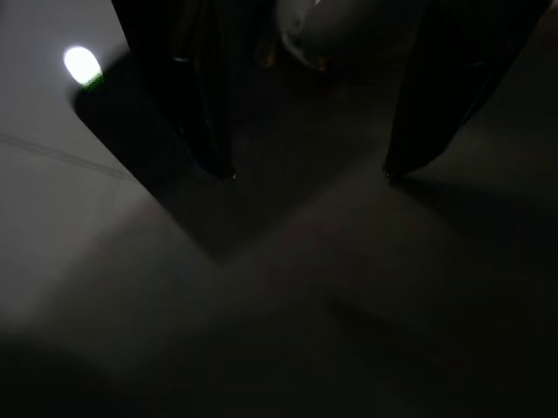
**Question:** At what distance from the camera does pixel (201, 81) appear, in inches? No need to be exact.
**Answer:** 3 inches.

